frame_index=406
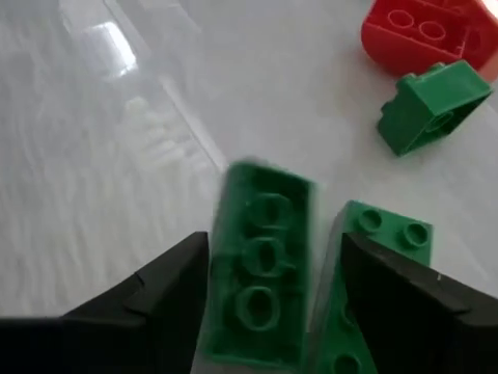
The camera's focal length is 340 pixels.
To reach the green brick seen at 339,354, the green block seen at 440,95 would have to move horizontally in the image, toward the left.
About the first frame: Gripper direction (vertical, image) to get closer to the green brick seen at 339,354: down.
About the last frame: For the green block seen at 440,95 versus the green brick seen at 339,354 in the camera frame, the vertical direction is up.
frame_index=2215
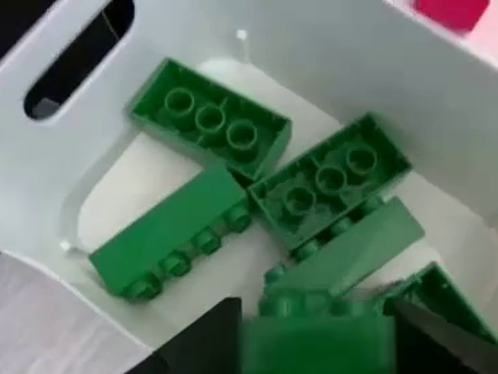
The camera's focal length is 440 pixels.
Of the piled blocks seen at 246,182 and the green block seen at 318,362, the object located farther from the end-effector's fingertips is the piled blocks.
